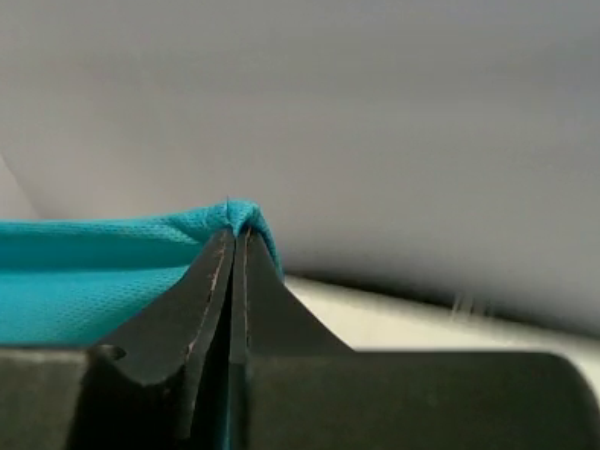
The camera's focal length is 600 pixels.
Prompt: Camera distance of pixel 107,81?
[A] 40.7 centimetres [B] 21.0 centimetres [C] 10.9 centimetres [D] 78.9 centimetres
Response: D

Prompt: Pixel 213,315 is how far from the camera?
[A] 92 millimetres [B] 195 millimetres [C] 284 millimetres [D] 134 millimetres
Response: A

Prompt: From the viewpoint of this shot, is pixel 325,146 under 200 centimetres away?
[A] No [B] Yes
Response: B

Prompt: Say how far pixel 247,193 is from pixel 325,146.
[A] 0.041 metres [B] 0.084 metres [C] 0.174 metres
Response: C

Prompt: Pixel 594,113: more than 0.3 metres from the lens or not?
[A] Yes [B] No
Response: A

